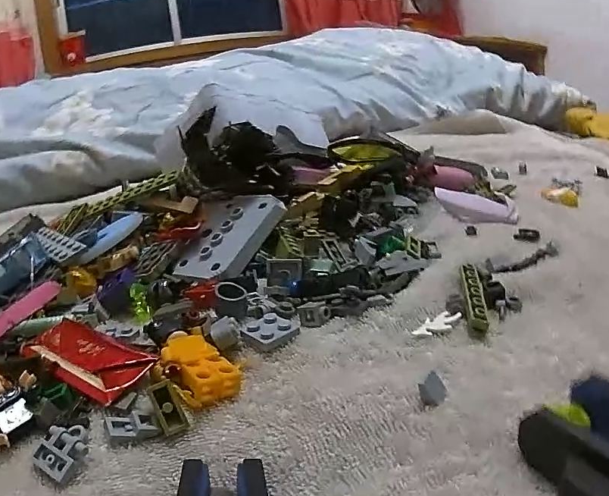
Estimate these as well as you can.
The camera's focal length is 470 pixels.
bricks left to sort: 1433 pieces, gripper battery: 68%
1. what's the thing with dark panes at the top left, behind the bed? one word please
window
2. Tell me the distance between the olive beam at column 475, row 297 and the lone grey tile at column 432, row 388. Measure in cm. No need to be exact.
6
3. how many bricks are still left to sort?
there are 1433 pieces left to sort.
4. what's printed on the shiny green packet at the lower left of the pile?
that packet is red, not green
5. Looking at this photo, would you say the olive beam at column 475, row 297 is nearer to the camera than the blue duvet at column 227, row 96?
Yes.
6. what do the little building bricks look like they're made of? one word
plastic
